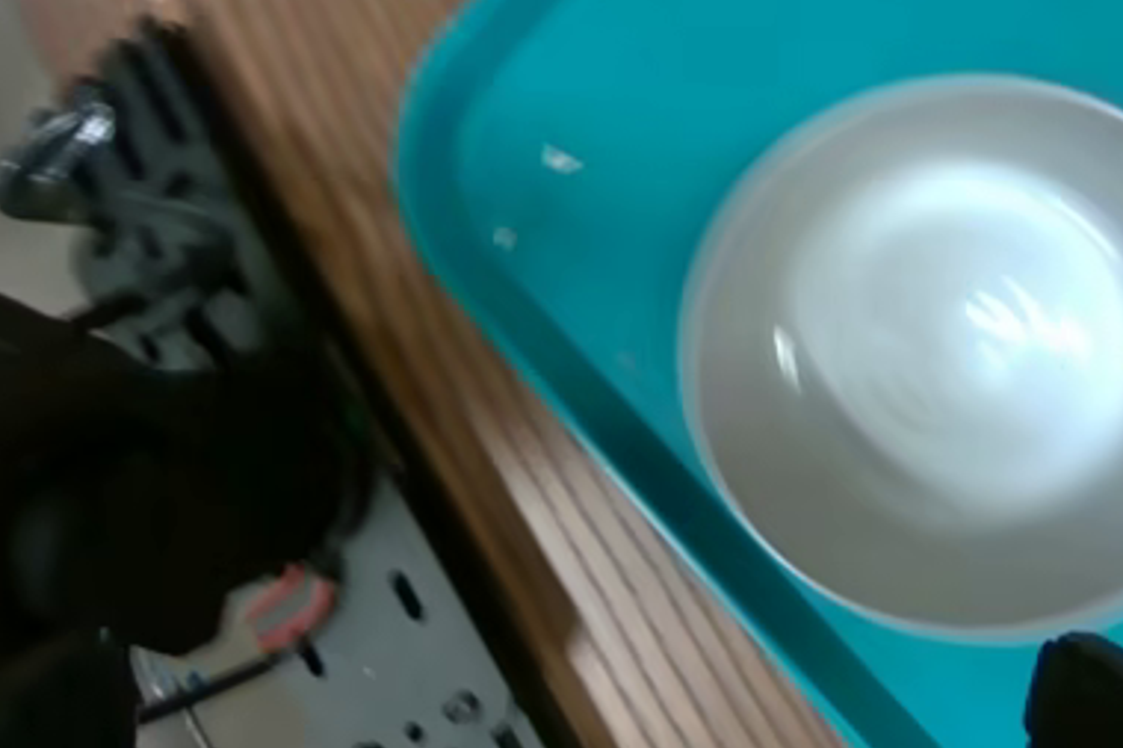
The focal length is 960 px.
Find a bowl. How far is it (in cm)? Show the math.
Location: (985, 320)
Endpoints: (987, 78), (987, 640)
Size in the image = 640 − 78 = 562 px
Real size ≈ 13.3 cm
Depth = focal length × real size ÷ size in the image = 960 × 13.3 ÷ 562 = 22.7 cm
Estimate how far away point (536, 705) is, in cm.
28.4
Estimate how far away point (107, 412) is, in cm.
18.5
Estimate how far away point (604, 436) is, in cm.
27.1
